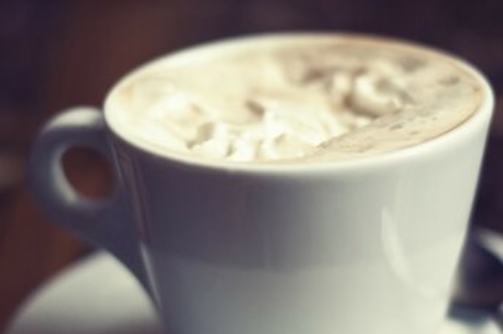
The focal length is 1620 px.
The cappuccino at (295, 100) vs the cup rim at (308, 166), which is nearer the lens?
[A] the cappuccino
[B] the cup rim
[B] the cup rim
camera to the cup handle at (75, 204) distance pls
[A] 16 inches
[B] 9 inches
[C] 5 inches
[A] 16 inches
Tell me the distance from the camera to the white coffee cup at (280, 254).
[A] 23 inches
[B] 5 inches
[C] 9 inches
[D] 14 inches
[D] 14 inches
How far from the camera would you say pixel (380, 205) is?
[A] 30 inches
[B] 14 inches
[B] 14 inches
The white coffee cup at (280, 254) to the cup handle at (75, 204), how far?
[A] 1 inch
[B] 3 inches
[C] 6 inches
[B] 3 inches
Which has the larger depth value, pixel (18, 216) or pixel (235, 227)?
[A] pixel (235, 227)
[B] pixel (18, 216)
[B] pixel (18, 216)
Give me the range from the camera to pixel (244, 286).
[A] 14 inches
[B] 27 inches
[A] 14 inches
